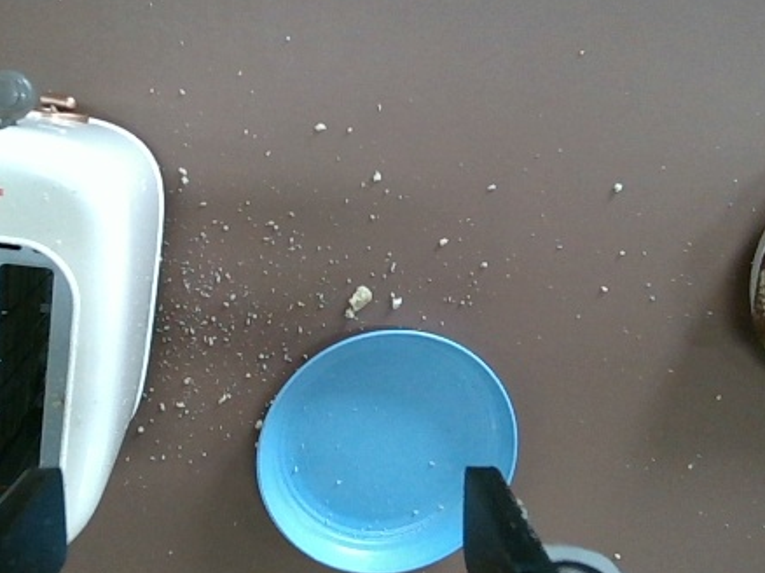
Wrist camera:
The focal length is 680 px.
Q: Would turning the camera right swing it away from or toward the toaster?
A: away from
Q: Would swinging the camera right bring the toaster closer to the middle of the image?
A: no
